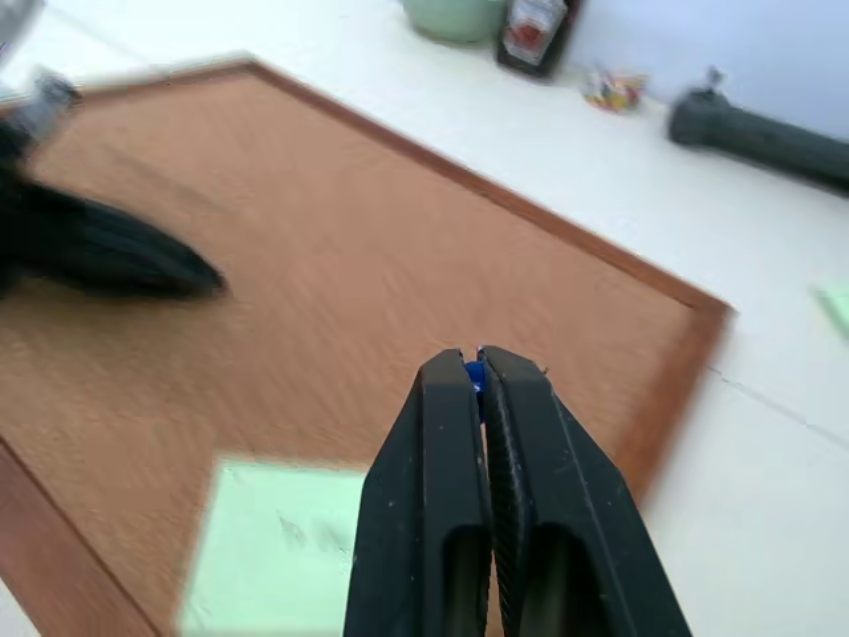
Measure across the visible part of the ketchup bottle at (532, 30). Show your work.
True span: about 6.4 cm
Edge pixels: (504, 22), (565, 41)
Span in the image = sqrt((565 - 504)^2 + (41 - 22)^2) = 64 px
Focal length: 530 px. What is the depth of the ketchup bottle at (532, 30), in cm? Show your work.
Distance = focal length * true span / span in the image = 530 * 6.4 / 64 = 53.0 cm
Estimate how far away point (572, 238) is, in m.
0.300
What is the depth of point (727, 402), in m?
0.243
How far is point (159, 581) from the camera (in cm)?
14.1
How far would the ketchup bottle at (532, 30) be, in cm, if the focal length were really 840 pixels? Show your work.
Distance = focal length * true span / span in the image = 840 * 6.4 / 64 = 84.0 cm
